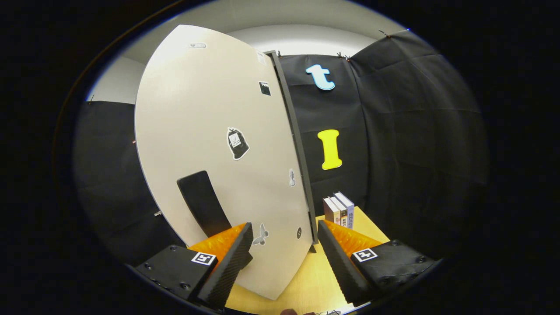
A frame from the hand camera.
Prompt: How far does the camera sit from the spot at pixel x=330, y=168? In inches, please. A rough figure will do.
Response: 36

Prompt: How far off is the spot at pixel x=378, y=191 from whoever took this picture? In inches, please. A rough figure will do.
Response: 34

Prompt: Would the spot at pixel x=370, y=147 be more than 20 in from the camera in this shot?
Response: Yes

